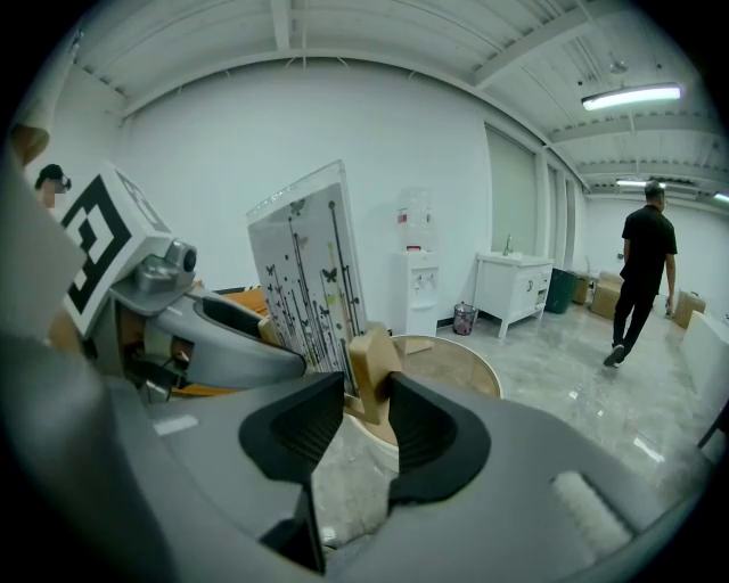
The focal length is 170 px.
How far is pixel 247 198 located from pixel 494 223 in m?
2.44

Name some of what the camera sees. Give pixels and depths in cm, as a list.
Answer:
- white cabinet (513,290): 124.5 cm

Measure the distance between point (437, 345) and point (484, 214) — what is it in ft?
5.10

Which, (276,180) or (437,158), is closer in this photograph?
(276,180)

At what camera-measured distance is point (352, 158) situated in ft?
3.75

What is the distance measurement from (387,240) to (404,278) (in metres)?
0.36

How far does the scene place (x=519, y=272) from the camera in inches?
47.62

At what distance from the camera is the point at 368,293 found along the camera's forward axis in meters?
1.42

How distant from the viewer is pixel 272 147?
38.97 inches

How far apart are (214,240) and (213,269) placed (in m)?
0.23

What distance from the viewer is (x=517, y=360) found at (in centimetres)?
105.0

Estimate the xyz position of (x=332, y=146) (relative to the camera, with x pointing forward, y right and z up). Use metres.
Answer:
(1.086, -0.261, 1.098)

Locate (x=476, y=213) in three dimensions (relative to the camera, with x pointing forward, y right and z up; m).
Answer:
(1.480, 1.122, 0.762)

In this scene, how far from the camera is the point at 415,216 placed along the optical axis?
1129 millimetres

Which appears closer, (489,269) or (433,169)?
(433,169)

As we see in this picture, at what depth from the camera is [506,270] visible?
1296 mm

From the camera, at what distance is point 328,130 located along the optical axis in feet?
3.42

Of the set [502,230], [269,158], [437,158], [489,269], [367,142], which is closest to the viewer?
[269,158]
